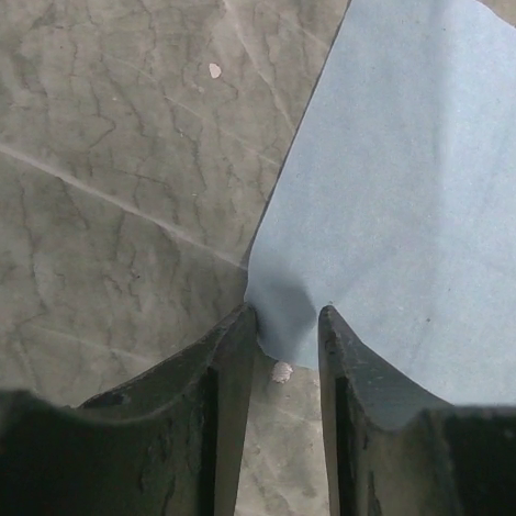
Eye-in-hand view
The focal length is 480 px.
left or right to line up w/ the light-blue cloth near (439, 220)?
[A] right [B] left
A
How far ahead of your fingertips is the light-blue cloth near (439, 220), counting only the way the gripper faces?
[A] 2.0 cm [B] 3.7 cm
B
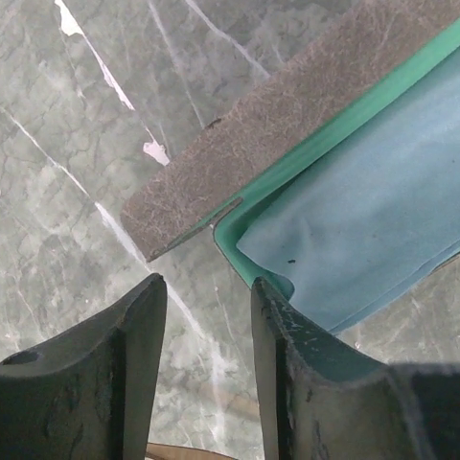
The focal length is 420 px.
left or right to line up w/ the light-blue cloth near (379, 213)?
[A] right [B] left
A
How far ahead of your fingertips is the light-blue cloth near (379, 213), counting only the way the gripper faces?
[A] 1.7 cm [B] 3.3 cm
B
